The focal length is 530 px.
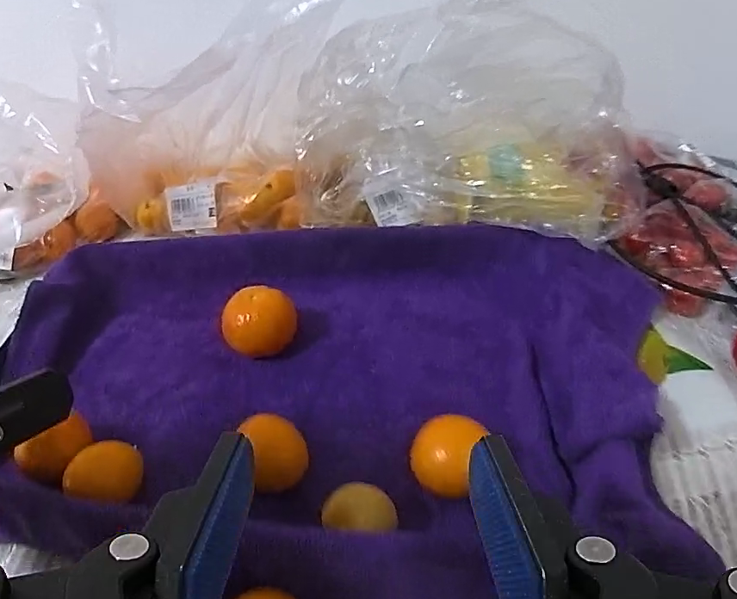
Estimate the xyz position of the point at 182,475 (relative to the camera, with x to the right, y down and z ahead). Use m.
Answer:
(-0.085, 0.081, 0.223)

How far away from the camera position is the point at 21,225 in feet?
1.051

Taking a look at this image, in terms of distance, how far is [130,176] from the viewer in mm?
365

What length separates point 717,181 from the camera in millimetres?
325

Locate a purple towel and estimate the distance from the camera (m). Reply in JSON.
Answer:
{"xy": [420, 295], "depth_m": 0.314}

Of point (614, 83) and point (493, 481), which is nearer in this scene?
point (493, 481)

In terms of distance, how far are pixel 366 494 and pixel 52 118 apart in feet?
1.054

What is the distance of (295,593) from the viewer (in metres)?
0.164

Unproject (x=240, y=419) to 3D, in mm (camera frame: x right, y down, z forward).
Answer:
(-62, 59, 249)

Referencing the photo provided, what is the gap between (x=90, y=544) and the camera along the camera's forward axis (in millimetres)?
172

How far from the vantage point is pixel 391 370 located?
26.8 centimetres

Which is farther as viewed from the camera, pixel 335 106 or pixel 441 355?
pixel 335 106

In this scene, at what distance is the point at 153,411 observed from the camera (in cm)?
25.7

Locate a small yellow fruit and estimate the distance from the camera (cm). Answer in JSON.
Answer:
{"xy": [360, 506], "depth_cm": 17.8}

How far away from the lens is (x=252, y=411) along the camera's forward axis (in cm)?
25.2

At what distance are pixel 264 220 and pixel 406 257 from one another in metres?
0.123

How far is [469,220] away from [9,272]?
0.375 metres

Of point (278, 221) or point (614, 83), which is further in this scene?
point (278, 221)

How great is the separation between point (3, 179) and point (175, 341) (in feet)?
0.637
